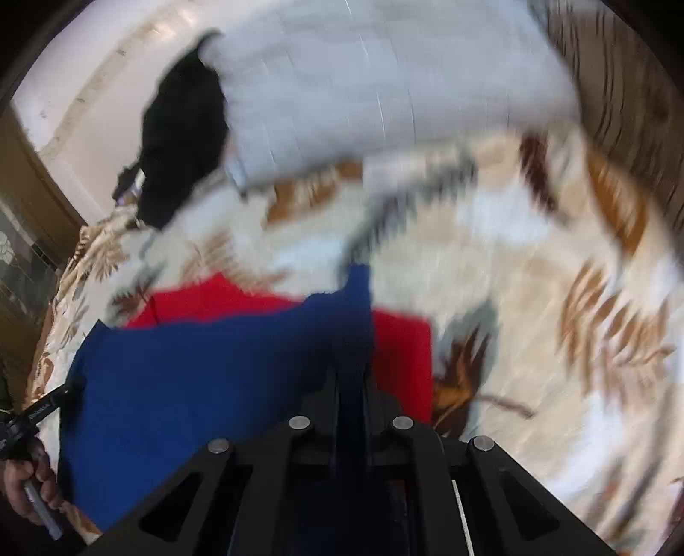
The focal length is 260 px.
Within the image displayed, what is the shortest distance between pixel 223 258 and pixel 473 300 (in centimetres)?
26.0

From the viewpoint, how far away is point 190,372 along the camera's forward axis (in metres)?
0.173

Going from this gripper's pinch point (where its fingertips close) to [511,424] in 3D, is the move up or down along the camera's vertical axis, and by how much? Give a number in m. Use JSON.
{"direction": "down", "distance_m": 0.038}

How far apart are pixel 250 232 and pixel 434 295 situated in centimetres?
21.9

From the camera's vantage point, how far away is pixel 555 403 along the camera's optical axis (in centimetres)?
11.9

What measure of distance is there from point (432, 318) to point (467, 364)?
42 mm

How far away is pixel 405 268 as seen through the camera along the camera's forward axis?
20.9 cm

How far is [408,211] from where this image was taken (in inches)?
9.11

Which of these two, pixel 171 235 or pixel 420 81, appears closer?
pixel 420 81

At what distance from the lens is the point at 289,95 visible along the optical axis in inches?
9.89

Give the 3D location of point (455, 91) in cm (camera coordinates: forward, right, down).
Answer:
(22.7, 13.4, -26.0)

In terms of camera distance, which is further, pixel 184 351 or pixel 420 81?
pixel 420 81

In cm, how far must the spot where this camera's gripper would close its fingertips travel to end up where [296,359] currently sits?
4.6

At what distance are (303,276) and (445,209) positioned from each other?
0.141m

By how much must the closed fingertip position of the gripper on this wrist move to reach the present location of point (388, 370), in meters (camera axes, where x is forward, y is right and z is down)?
(0.016, 0.023, 0.003)

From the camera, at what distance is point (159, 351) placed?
194mm

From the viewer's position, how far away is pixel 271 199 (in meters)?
0.310

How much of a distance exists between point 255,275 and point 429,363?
183mm

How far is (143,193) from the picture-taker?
0.413 metres

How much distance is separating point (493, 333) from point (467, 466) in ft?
0.384

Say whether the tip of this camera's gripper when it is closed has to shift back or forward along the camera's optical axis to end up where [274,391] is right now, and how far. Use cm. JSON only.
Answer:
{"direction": "forward", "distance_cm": 2.4}

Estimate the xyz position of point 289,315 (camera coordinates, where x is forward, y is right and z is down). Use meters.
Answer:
(0.183, -0.040, 0.010)

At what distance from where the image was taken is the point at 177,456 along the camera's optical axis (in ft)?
0.450

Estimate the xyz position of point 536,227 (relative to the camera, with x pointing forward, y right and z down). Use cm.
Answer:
(18.9, 17.4, -6.8)

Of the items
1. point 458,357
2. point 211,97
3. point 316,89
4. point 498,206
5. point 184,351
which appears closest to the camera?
point 458,357

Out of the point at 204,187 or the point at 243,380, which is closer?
the point at 243,380

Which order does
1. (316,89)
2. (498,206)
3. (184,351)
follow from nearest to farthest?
(184,351) → (498,206) → (316,89)
